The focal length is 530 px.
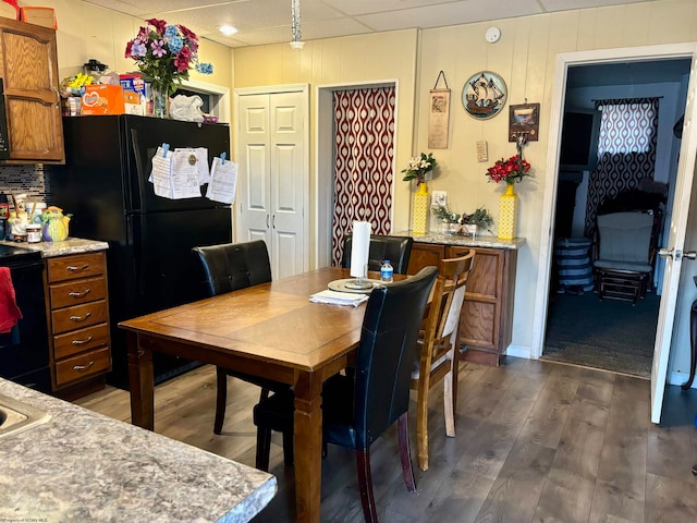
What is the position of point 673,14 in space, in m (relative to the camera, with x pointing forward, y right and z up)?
(3.24, 1.98, 1.50)

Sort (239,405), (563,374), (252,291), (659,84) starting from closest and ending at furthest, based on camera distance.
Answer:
(252,291) → (239,405) → (563,374) → (659,84)

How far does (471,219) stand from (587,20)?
1494 mm

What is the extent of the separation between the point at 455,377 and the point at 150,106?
2.39 meters

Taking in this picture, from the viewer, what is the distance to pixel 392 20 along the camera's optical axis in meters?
3.77

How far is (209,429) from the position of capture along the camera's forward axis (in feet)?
8.98

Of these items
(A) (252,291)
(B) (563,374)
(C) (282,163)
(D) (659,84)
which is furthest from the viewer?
(D) (659,84)

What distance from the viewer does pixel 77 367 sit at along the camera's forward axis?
3045 millimetres

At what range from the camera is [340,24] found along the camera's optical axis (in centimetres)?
390

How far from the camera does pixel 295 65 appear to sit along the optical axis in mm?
4488

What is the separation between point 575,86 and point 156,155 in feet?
17.2

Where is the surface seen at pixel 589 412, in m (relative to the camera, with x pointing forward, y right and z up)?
(3.02, 1.37, -0.85)

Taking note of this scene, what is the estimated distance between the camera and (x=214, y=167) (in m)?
3.54

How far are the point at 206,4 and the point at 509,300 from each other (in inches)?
112

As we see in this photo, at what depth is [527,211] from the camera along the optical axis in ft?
12.5

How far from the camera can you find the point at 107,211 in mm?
3127

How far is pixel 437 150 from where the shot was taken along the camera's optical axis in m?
4.06

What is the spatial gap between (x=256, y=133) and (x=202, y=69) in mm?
1197

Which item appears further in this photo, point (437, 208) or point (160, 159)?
point (437, 208)

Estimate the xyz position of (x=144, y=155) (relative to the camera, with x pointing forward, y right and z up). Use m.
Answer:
(3.09, -1.19, 0.62)

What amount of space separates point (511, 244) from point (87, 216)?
2.69 meters

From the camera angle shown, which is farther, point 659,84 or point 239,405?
point 659,84
